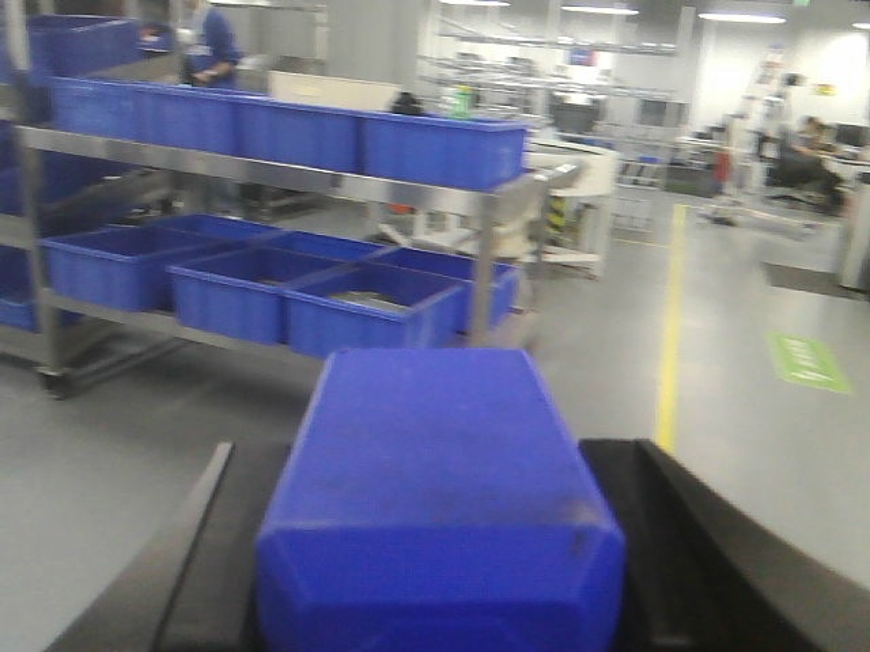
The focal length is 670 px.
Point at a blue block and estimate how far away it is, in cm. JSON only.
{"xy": [435, 489], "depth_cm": 8.6}
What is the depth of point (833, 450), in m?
2.460
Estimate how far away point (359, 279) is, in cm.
215.0
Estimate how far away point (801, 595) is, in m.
0.070
